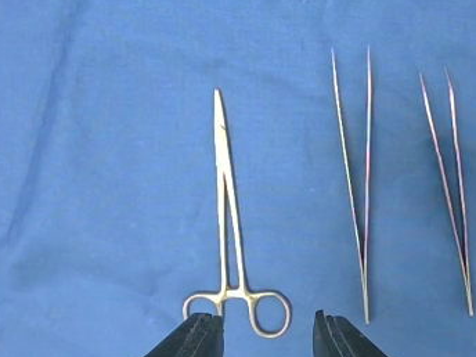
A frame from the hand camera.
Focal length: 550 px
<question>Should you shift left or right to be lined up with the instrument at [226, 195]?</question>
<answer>Left</answer>
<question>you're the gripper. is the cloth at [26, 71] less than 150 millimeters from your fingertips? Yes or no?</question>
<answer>No</answer>
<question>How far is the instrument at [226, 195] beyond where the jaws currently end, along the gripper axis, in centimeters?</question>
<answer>11.3 centimeters</answer>
